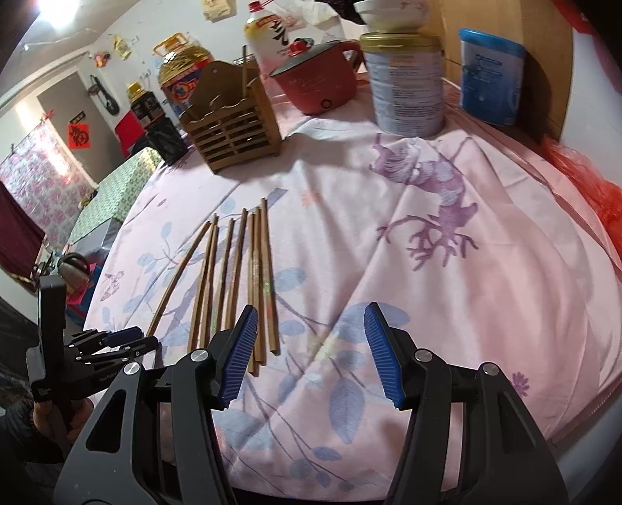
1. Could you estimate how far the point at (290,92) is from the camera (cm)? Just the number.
41
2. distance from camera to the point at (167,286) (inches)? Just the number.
11
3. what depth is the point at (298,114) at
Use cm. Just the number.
48
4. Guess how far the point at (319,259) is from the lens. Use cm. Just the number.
25
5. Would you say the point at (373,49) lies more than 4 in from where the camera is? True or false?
True
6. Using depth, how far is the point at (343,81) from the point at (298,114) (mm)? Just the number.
135
